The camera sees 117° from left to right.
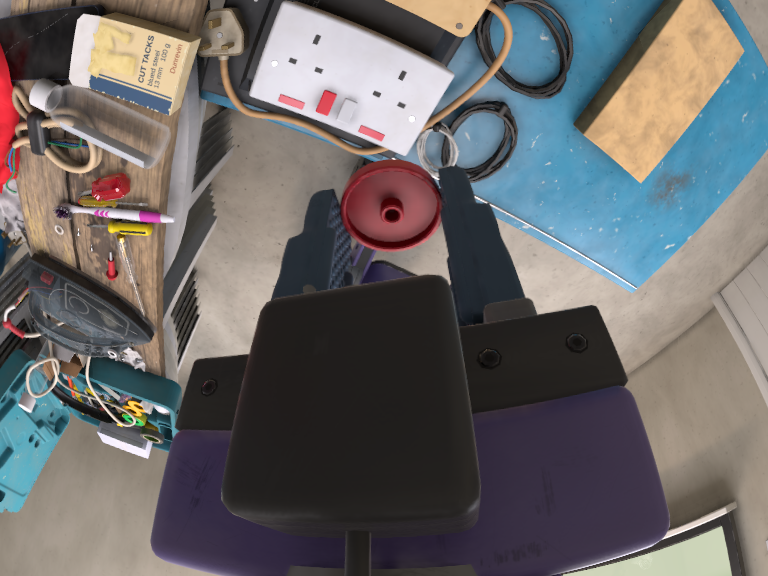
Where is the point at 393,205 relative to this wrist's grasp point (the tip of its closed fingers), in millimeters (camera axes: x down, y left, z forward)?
(2, 0, -10)

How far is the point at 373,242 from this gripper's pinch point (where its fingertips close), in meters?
0.019

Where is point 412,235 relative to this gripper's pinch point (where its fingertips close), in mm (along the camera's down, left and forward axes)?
(11, -9, 9)

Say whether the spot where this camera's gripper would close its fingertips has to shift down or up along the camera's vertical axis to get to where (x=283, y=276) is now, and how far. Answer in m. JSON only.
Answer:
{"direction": "down", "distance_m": 0.031}

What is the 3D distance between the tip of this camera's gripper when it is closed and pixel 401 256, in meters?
1.072

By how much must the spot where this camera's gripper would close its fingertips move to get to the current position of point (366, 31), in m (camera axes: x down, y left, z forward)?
(-0.157, 0.016, 0.081)

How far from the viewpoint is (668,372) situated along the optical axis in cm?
160.2

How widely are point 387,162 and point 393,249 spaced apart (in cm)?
4.0

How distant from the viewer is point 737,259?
3.930 ft

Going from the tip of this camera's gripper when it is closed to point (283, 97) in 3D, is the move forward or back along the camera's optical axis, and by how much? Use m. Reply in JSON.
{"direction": "forward", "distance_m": 0.115}

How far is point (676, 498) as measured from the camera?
1268 mm

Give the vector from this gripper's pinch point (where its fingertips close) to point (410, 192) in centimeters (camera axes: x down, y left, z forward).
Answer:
(-0.4, -0.7, -0.7)

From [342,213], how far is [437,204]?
0.127 ft

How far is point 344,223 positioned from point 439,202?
4.0 cm

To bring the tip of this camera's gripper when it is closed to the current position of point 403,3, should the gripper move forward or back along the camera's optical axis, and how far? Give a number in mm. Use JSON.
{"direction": "forward", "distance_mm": 64}

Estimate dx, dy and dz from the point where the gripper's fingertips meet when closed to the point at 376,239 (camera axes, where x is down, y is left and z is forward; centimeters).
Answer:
(1.3, 0.7, 1.1)

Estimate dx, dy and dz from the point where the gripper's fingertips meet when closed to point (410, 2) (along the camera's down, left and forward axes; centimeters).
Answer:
(-17.3, -1.6, 6.4)

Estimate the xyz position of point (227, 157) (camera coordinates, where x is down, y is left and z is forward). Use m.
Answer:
(-0.290, 0.348, 0.753)

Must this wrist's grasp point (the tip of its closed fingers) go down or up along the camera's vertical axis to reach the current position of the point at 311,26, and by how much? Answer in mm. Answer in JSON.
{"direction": "up", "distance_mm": 160}

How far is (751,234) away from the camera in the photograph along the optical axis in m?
1.090
